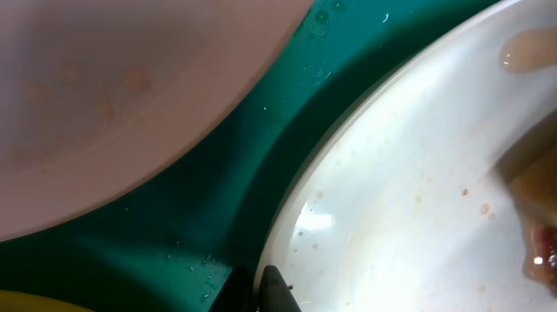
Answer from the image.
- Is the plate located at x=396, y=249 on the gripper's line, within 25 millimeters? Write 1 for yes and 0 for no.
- 0
